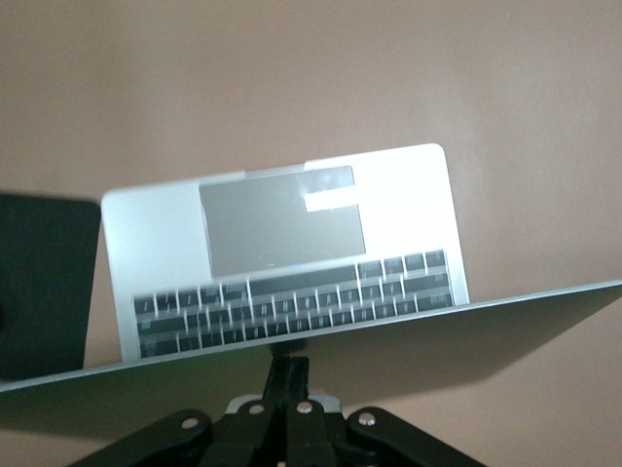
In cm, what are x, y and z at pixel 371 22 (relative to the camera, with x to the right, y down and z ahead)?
(5.7, -19.7, 35.2)

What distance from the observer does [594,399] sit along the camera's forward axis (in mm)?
332

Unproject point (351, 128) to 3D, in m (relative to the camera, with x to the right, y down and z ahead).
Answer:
(0.037, -0.096, 0.344)

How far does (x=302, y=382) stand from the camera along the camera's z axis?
0.138 m

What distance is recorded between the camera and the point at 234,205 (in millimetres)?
329

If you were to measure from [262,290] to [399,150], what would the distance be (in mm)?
174

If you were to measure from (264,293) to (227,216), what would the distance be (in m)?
0.074

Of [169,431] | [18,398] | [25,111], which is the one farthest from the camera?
[25,111]

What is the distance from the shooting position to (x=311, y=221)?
0.330 metres

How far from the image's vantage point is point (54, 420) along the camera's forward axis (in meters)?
0.310

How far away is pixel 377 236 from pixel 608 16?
31.2 cm

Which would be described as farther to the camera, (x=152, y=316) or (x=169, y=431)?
(x=152, y=316)

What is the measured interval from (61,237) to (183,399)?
17.4cm

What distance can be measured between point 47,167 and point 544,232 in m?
0.451

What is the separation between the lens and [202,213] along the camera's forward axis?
12.89 inches

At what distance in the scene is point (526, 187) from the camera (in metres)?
0.345

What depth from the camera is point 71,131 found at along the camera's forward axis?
1.098 ft

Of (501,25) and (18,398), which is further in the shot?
(501,25)

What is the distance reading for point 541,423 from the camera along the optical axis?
1.079 ft

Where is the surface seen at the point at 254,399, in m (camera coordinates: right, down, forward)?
(-0.019, 0.056, 0.126)

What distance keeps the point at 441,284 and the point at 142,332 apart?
261mm

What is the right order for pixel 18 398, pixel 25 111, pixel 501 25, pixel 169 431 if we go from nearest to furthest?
pixel 169 431, pixel 18 398, pixel 25 111, pixel 501 25

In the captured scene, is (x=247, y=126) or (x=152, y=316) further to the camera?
(x=247, y=126)
